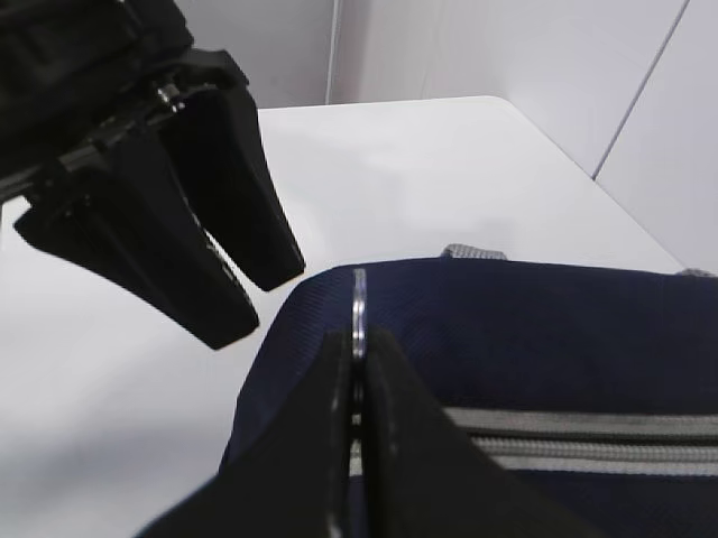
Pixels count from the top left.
Q: i need the depth for the spot at (617, 17)
A: 58.8 centimeters
Q: Given the spot at (389, 433) and the spot at (611, 238), return the one closer to the camera.
A: the spot at (389, 433)
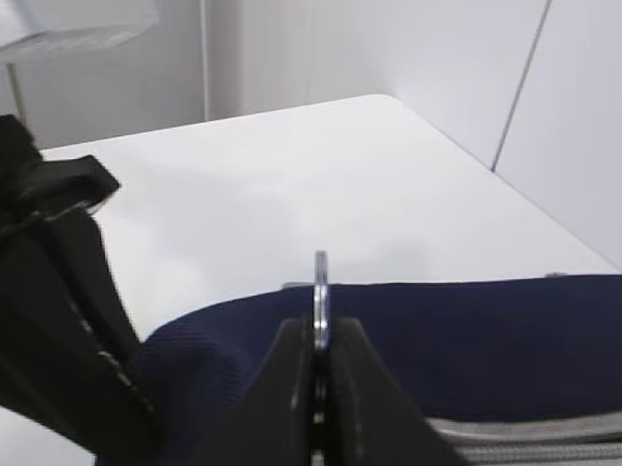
Q: i need the depth for the spot at (152, 125)
A: 131.7 centimeters
Q: Given the spot at (492, 102) and the spot at (82, 81), return the one closer to the camera.
A: the spot at (492, 102)
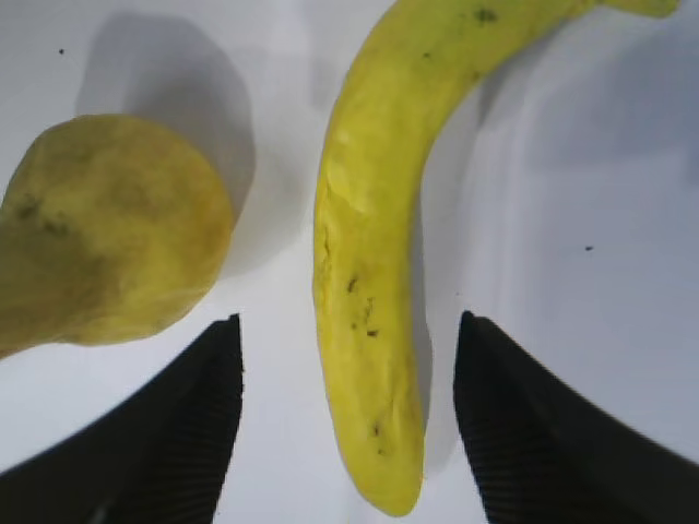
Q: i need the depth for the banana @ (367, 295)
A: 15.9 centimeters
Q: Given the spot at (457, 246) and the spot at (366, 115), return the one closer to the camera.
A: the spot at (366, 115)
